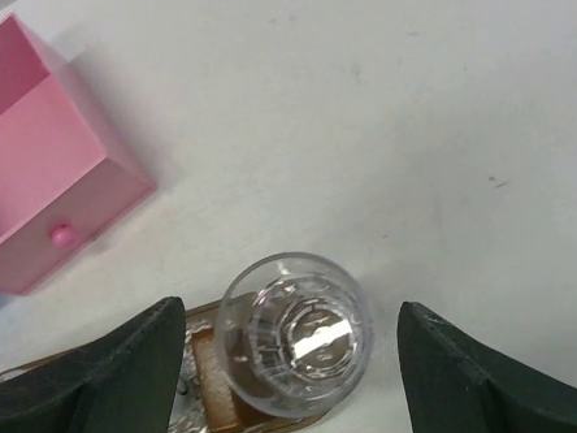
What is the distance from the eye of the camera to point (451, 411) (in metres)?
0.097

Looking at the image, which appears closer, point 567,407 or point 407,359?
point 567,407

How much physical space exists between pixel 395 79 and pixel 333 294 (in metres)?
0.197

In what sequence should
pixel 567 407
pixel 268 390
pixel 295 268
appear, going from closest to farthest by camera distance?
pixel 567 407 → pixel 268 390 → pixel 295 268

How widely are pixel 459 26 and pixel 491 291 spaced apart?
210mm

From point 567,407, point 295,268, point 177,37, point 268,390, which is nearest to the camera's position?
point 567,407

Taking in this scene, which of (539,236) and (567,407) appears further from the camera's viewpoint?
(539,236)

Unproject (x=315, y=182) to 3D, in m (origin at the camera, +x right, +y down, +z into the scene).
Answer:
(0.021, -0.026, 0.401)

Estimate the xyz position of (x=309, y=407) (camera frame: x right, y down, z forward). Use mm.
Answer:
(11, 95, 250)

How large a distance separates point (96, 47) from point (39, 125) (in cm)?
8.9

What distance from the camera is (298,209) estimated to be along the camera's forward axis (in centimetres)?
39.8

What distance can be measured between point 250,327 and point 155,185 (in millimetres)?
190

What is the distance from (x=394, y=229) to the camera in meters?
0.377

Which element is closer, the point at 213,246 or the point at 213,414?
the point at 213,414

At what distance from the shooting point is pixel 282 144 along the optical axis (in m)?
0.416

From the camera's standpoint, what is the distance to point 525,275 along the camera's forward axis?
34.7 centimetres

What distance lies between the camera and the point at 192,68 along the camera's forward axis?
45.6 centimetres

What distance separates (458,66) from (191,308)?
0.273 metres

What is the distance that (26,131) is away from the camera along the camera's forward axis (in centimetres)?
47.4

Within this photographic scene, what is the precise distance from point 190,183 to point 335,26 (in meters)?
0.178

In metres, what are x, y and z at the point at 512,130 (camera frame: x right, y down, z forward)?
(0.165, -0.063, 0.376)

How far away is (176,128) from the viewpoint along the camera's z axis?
44.4 centimetres

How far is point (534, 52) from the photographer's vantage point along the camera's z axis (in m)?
0.388
